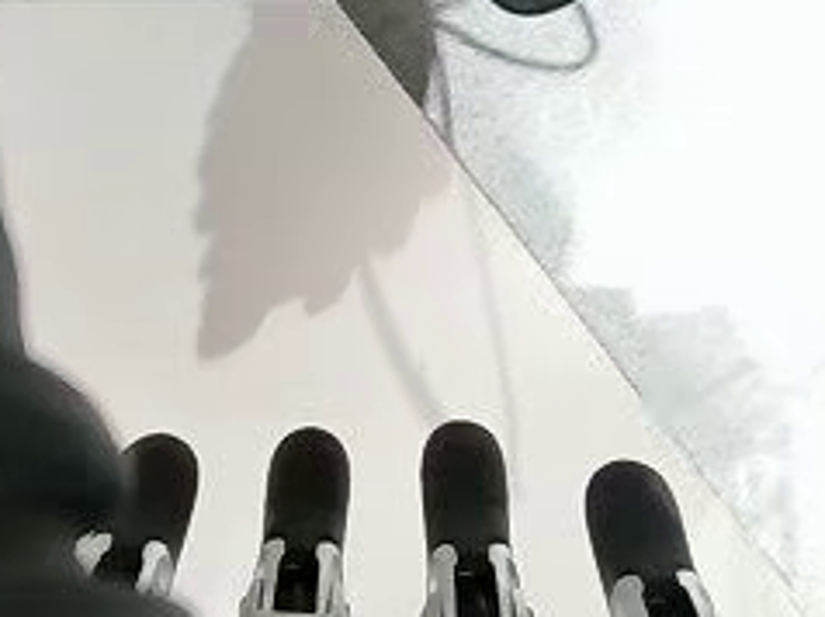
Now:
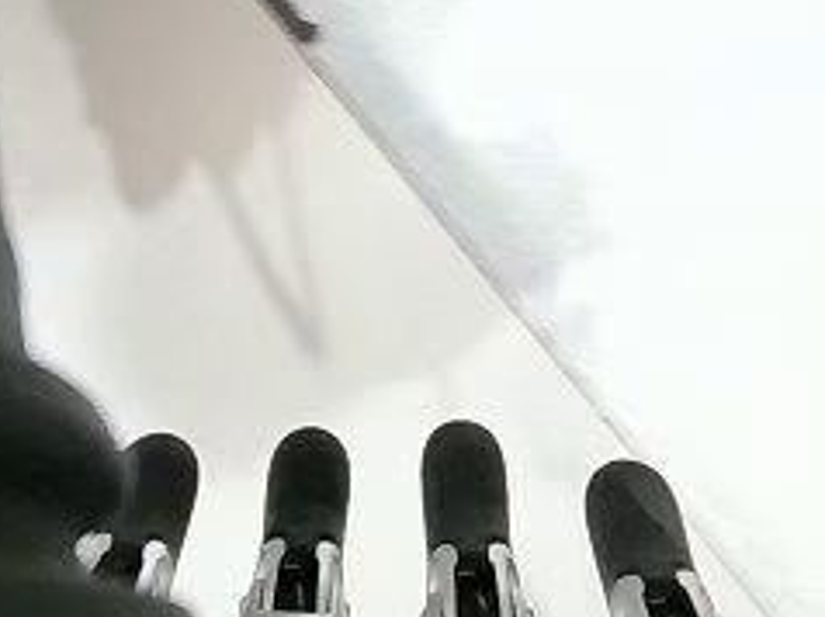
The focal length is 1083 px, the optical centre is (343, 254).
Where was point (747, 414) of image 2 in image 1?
out of view
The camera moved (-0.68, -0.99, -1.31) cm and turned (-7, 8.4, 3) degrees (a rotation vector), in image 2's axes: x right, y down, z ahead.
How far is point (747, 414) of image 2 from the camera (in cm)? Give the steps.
Same point in image 1: out of view, so can't triangulate
Depth ≈ 66.6 cm
